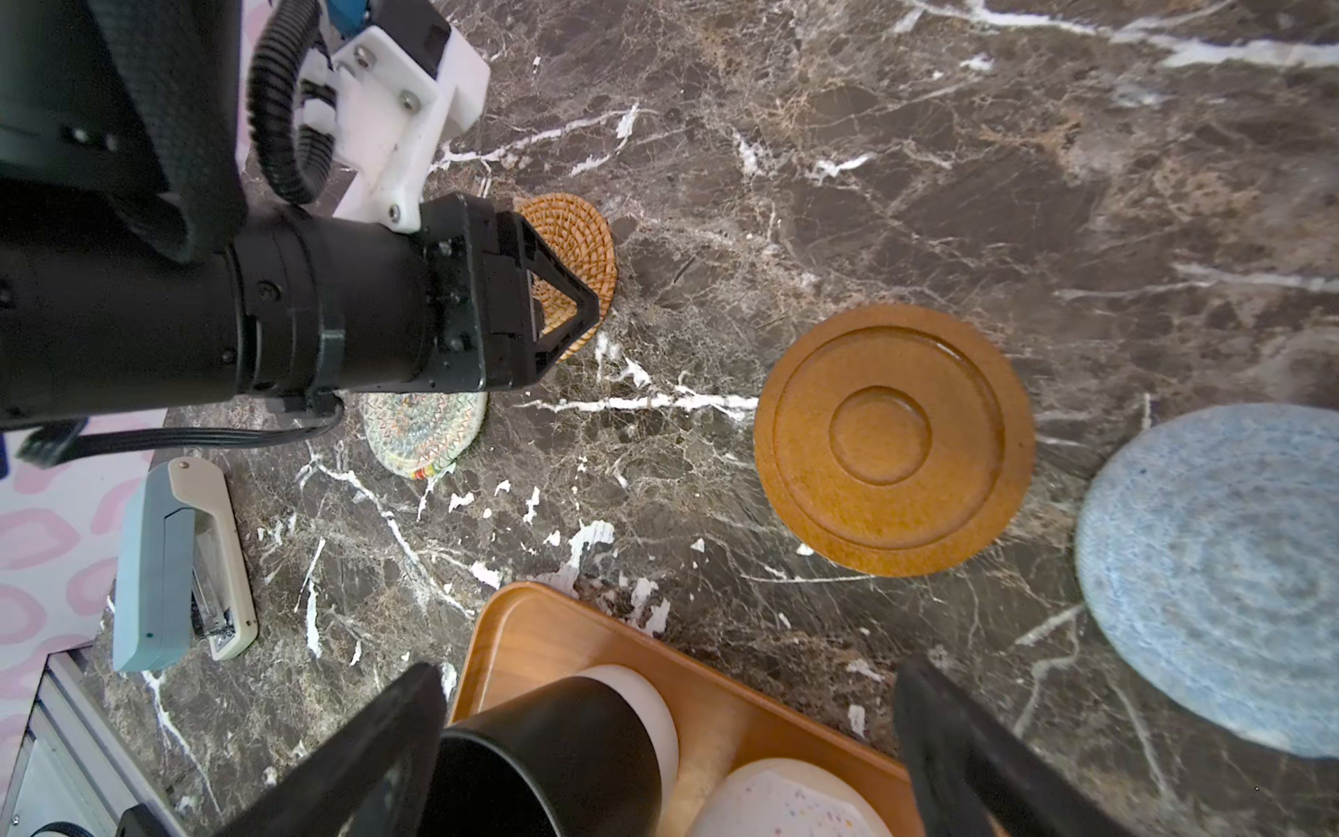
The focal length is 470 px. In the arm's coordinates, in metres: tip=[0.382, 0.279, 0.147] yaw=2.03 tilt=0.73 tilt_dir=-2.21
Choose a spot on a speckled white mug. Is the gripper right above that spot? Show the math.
Speckled white mug: at (790, 801)
Going straight down, the gripper lands at: (777, 587)
Gap right in the picture ≈ 0.009 m
Gap up in the picture ≈ -0.060 m
Picture right, in the arm's axes = (cos(yaw), sin(yaw)) = (cos(2.03), sin(2.03)) = (-0.443, 0.896)
Picture up, in the arm's axes = (-sin(yaw), cos(yaw)) = (-0.896, -0.443)
Move = gap right × picture right + gap up × picture up = 0.009 × (-0.443, 0.896) + (-0.060) × (-0.896, -0.443) = (0.050, 0.035) m
Goal = tip + move = (0.382, 0.279) + (0.050, 0.035) = (0.432, 0.314) m
Length of the move = √(0.050² + 0.035²) = 0.061 m
Lined up (within 0.02 m)? 0.061 ≥ 0.02, so no
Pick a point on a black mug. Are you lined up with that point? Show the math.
Black mug: at (550, 754)
Going straight down, the gripper lands at: (777, 587)
Gap right in the picture ≈ -0.061 m
Gap up in the picture ≈ -0.041 m
Picture right, in the arm's axes = (cos(yaw), sin(yaw)) = (cos(2.03), sin(2.03)) = (-0.443, 0.896)
Picture up, in the arm's axes = (-sin(yaw), cos(yaw)) = (-0.896, -0.443)
Move = gap right × picture right + gap up × picture up = -0.061 × (-0.443, 0.896) + (-0.041) × (-0.896, -0.443) = (0.064, -0.036) m
Goal = tip + move = (0.382, 0.279) + (0.064, -0.036) = (0.446, 0.243) m
Length of the move = √(0.064² + (-0.036)²) = 0.073 m
Lined up (within 0.02 m)? 0.073 ≥ 0.02, so no
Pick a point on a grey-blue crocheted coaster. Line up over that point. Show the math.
Grey-blue crocheted coaster: at (1216, 572)
Going straight down, the gripper lands at: (777, 587)
Gap right in the picture ≈ 0.149 m
Gap up in the picture ≈ 0.015 m
Picture right, in the arm's axes = (cos(yaw), sin(yaw)) = (cos(2.03), sin(2.03)) = (-0.443, 0.896)
Picture up, in the arm's axes = (-sin(yaw), cos(yaw)) = (-0.896, -0.443)
Move = gap right × picture right + gap up × picture up = 0.149 × (-0.443, 0.896) + 0.015 × (-0.896, -0.443) = (-0.079, 0.127) m
Goal = tip + move = (0.382, 0.279) + (-0.079, 0.127) = (0.303, 0.406) m
Length of the move = √((-0.079)² + 0.127²) = 0.150 m
Lined up before the move (within 0.02 m)? 0.150 ≥ 0.02, so no
